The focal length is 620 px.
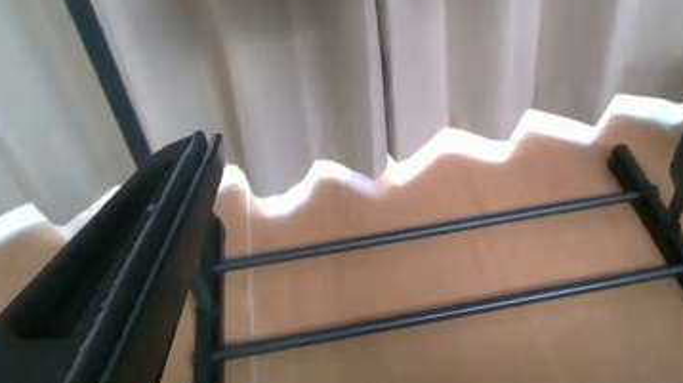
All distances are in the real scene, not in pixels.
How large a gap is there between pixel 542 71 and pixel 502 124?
0.406 ft

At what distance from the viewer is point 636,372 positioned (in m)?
0.86

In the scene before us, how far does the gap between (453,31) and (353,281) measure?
444 mm

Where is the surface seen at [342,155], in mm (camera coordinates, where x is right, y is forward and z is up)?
(3, 1154, 69)

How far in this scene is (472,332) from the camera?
0.94m

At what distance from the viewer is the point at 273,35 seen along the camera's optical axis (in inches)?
38.71

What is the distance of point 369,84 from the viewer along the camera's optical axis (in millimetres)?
1000

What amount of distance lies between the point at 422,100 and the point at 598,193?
36.0cm

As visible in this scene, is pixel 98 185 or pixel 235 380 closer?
pixel 235 380

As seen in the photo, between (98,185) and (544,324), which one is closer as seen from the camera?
(544,324)

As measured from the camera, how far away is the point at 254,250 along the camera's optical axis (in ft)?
3.64

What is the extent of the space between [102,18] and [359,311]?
1.893 ft

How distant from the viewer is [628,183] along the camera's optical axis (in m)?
1.09

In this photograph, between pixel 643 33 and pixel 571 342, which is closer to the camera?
pixel 571 342

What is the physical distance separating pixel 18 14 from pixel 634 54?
101.5 cm

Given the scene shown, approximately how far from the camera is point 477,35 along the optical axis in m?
1.02

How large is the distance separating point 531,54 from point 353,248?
46.4 cm

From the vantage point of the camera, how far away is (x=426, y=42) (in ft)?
3.32

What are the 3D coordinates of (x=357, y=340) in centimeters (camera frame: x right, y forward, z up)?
(2.5, 95.5, -22.2)

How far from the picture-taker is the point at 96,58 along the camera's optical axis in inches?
26.42

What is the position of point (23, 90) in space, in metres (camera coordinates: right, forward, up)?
(-0.492, 1.022, 0.159)
